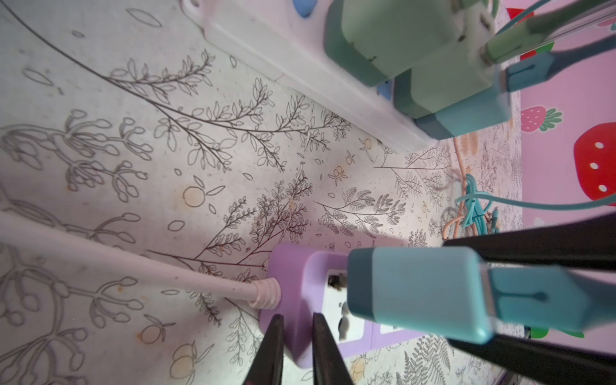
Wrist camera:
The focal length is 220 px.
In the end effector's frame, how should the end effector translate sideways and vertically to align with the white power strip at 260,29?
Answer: left by 1.7 cm / up by 10.6 cm
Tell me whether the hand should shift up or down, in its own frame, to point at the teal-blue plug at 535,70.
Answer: up
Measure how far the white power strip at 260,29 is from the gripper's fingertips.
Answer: about 11.7 cm
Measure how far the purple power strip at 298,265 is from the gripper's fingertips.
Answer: about 2.4 cm
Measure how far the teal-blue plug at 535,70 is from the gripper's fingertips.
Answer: about 16.8 cm
